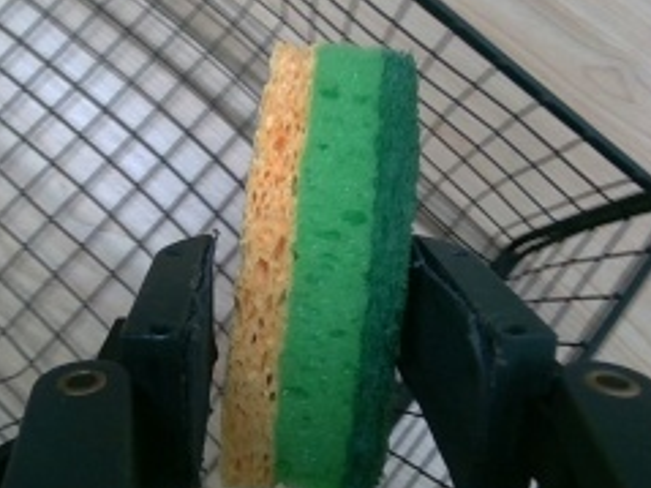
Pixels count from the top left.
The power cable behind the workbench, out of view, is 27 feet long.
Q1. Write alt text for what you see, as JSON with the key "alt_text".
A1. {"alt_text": "An orange and green layered sponge between two dark gripper fingers, above a wire mesh basket"}

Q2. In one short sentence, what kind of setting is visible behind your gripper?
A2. There is a dark wire mesh basket, with a pale wood-grain surface beyond it.

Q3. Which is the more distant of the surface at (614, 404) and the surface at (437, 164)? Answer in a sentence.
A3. Between the surface at (437, 164) and the surface at (614, 404), the one that lies farther from the camera is the surface at (437, 164).

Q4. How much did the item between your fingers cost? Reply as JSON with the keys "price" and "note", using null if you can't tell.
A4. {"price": null, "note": "The photo doesn't show what it cost, so I can't tell."}

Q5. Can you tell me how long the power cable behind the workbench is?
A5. 27 feet

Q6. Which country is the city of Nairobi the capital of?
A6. Kenya

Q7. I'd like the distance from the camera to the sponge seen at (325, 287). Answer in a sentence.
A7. The distance between the lens and the sponge seen at (325, 287) is 80 millimetres.

